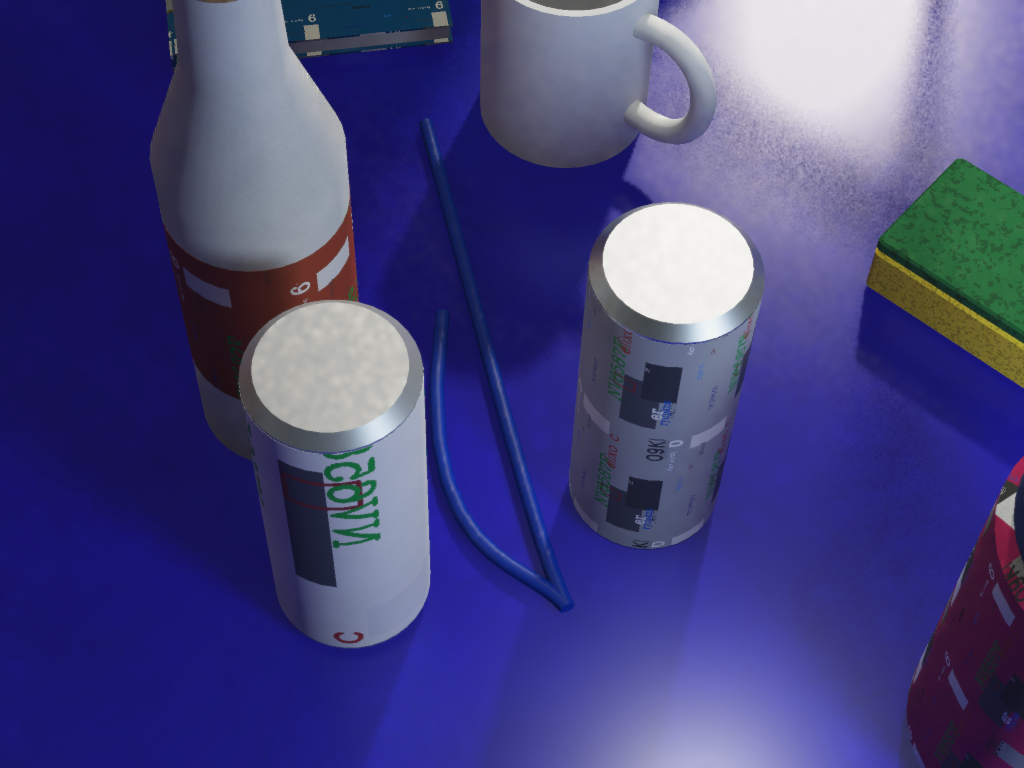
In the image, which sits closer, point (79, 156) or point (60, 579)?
point (60, 579)

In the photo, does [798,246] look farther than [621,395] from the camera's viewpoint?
Yes

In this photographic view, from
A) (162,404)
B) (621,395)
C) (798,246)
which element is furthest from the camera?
(798,246)

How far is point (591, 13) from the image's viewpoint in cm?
67.5

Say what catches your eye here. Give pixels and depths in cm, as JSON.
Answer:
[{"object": "mug", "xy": [582, 78], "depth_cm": 70.2}]

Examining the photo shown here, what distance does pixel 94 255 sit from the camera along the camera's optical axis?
71.5 centimetres

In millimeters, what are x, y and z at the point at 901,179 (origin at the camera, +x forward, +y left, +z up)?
(745, -157, 83)

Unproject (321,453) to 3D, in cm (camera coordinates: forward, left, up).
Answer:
(51.6, 5.3, -1.9)

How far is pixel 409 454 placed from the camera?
1.772 ft

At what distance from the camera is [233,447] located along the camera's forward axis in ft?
2.18

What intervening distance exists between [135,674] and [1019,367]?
336 millimetres

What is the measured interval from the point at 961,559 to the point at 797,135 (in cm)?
20.1

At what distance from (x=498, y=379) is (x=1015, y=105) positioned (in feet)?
0.85

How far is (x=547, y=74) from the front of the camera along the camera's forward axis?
2.301 ft

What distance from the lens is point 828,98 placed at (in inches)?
30.28

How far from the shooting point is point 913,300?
699mm

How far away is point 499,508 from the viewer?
657mm

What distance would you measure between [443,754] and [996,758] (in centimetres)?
17.6
